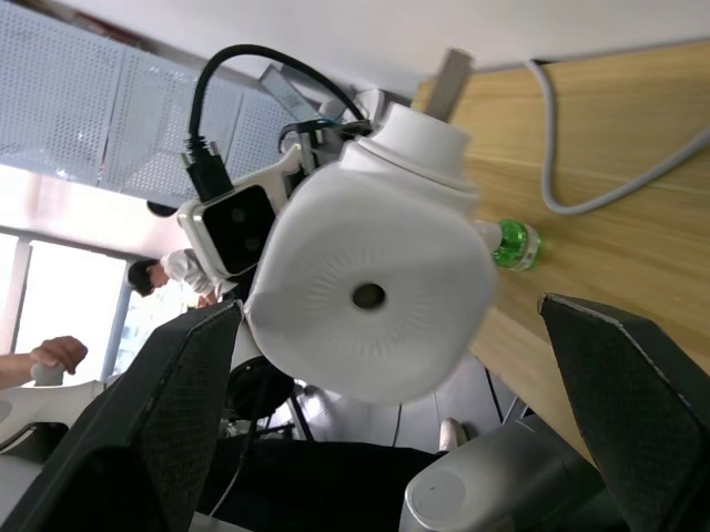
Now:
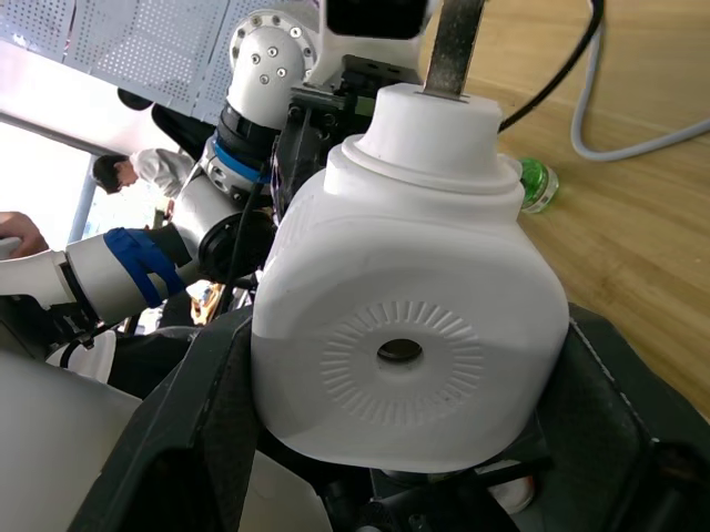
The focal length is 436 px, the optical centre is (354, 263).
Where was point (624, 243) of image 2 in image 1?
[607, 289]
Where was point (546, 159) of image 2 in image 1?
[524, 218]
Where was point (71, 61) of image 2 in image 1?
[104, 184]
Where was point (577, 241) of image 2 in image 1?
[566, 292]
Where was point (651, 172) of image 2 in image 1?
[619, 219]
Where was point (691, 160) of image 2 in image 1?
[651, 203]
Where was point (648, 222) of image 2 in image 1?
[625, 266]
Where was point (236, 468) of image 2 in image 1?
on the gripper
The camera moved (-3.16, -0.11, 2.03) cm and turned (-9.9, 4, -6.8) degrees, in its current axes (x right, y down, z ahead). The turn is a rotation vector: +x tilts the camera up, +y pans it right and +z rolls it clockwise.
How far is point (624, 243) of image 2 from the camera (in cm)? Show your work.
Same point in image 1: (607, 289)
Lens distortion: small
Without the rotation = (607, 289) rotated by (9.9, -4, 6.8) degrees = (567, 241)
Shift in x = 567 − 624 = -57 px
Pixels from centre = 567 − 354 = 213 px
Depth = (focal length × move right − pixels from centre × move ahead) ÷ shift = (436 × (-3.16) − 213 × 2.03) ÷ (-57) = (-1377.76 − 432.39) ÷ (-57) = -1810.15 ÷ (-57) = 31.8 cm
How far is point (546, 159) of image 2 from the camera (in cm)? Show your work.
Same point in image 1: (524, 218)
Lens distortion: small
Without the rotation = (524, 218) rotated by (9.9, -4, 6.8) degrees = (503, 161)
Shift in x = 503 − 546 = -43 px
Pixels from centre = 503 − 354 = 149 px
Depth = (focal length × move right − pixels from centre × move ahead) ÷ shift = (436 × (-3.16) − 149 × 2.03) ÷ (-43) = (-1377.76 − 302.47) ÷ (-43) = -1680.23 ÷ (-43) = 39.1 cm
